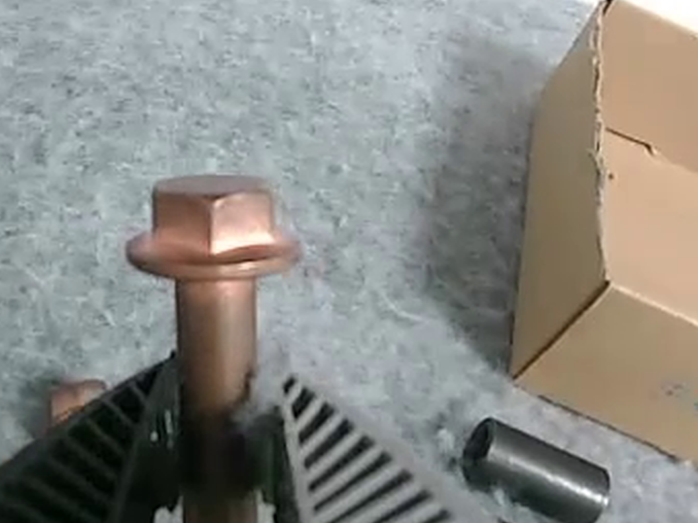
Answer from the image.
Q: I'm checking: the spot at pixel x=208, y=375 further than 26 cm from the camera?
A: no
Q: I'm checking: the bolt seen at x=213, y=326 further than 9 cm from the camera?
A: yes
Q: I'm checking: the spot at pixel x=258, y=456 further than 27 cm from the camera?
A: no
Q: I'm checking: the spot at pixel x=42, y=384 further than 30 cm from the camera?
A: no
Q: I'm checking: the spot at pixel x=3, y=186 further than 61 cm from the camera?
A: no
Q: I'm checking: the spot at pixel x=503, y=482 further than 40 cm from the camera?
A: no
